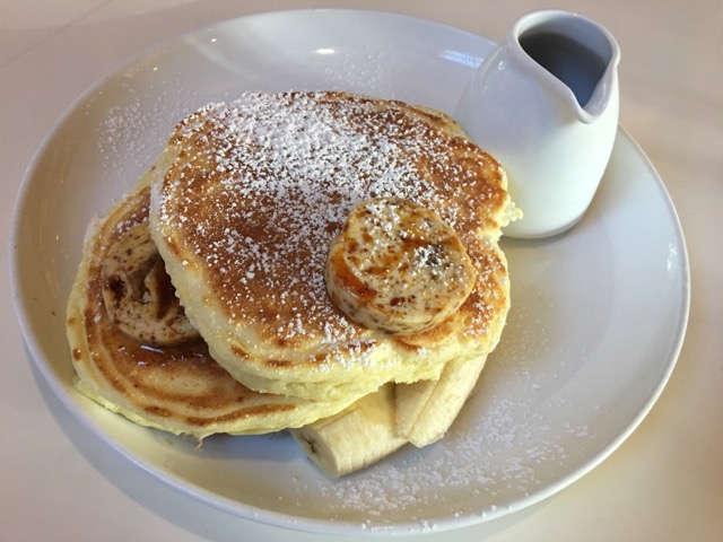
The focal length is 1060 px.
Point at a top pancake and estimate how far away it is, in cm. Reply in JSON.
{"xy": [288, 221], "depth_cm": 39.0}
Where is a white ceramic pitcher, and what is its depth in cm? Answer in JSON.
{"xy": [547, 114], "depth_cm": 41.8}
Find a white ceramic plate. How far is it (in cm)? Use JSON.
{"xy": [525, 384], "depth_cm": 41.0}
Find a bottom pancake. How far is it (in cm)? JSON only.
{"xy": [157, 342], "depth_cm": 38.4}
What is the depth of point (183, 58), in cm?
50.3
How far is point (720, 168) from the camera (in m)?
0.520
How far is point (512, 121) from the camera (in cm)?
42.8
